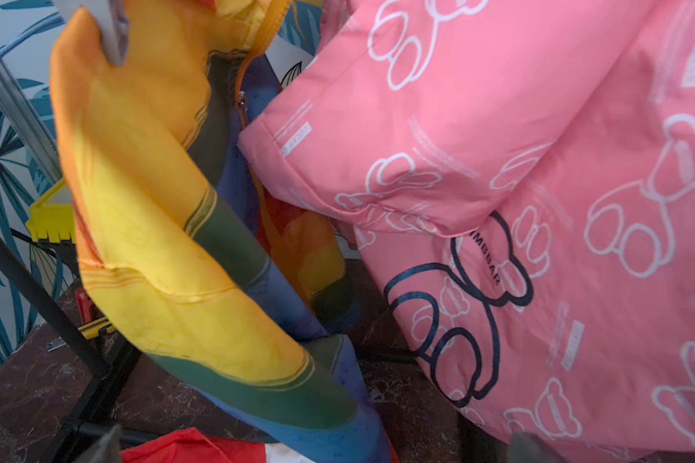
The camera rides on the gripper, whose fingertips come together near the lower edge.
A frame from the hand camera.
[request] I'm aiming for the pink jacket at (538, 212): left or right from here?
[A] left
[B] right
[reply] [B] right
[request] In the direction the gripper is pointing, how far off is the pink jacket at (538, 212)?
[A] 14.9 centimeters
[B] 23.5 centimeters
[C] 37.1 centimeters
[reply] [A] 14.9 centimeters
